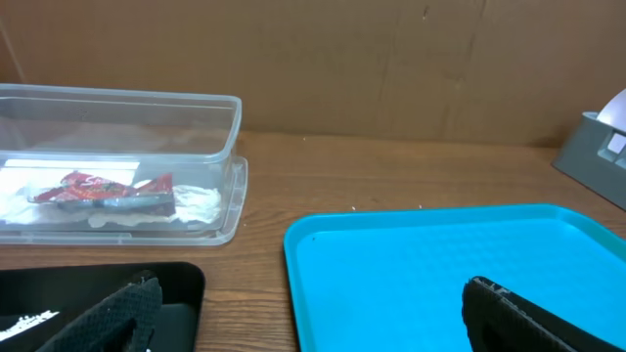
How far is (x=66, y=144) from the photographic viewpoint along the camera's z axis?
451mm

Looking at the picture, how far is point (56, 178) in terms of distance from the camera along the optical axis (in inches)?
11.27

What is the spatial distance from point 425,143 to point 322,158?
23.8 centimetres

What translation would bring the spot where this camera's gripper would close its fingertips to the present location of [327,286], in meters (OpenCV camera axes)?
(0.013, 0.071, 0.208)

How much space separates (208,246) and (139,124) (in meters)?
0.230

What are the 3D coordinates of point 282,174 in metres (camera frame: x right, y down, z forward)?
(-0.050, -0.005, 0.482)

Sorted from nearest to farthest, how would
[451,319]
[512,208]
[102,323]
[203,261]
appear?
[102,323] → [451,319] → [203,261] → [512,208]

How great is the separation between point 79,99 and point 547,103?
810 mm

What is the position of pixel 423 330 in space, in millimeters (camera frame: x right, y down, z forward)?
(93, 131, 272)

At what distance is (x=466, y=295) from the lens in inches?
3.73

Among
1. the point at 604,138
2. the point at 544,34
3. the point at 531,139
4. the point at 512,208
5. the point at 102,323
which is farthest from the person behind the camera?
the point at 531,139

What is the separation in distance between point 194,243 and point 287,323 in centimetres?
13.4

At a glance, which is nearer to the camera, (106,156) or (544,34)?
(106,156)

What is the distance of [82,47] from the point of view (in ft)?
1.733

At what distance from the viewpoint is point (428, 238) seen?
0.380m

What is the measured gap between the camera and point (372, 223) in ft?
1.264

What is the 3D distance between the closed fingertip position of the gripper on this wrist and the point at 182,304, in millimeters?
221

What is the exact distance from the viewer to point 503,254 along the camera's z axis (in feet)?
1.201

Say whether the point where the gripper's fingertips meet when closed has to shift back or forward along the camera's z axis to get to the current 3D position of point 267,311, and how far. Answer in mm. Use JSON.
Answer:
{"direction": "forward", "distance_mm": 181}

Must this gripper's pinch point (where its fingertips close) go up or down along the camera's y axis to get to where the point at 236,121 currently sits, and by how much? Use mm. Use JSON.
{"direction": "up", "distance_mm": 97}

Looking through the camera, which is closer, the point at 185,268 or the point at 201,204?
the point at 185,268

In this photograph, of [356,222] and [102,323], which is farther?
[356,222]

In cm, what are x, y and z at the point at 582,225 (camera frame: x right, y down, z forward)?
(35.5, 6.3, 41.8)

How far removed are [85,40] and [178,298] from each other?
1.625 ft

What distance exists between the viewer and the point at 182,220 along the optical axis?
0.331 m

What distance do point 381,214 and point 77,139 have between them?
0.439 metres

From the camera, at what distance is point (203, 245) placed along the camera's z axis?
0.337 metres
